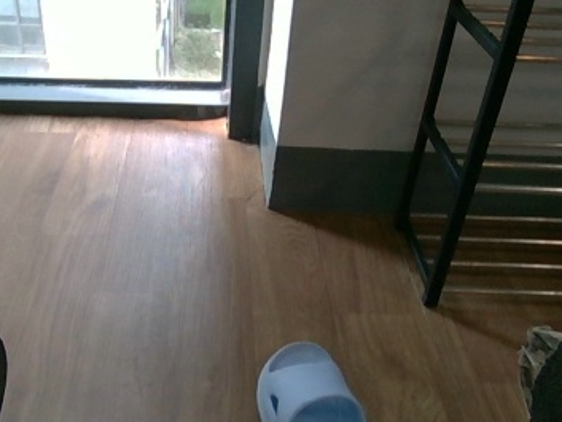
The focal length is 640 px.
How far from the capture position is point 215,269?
33.83 inches

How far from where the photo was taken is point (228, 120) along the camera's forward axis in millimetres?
1215

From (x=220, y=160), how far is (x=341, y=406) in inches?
22.57

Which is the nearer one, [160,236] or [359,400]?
[359,400]

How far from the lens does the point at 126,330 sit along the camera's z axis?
2.465 ft

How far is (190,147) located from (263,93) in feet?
0.558

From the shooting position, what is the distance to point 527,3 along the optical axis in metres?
0.586

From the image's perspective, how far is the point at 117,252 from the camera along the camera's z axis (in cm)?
87.7

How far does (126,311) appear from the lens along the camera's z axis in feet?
2.556

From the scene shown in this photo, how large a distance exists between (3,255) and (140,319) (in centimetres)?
24.2

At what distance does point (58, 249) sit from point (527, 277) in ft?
2.117

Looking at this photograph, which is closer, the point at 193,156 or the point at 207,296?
the point at 207,296

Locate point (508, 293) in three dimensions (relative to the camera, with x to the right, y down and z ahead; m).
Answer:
(0.293, 0.108, 0.869)

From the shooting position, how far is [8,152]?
1101mm

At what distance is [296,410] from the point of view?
640 millimetres

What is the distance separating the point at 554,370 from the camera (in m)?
0.094

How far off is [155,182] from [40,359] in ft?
1.350

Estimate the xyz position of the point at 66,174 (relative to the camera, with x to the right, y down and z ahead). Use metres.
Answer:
(-0.367, -0.063, 1.048)

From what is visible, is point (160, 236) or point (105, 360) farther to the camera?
point (160, 236)

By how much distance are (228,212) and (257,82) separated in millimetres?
312

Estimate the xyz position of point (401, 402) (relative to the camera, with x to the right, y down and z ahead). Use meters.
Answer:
(0.129, 0.208, 0.709)
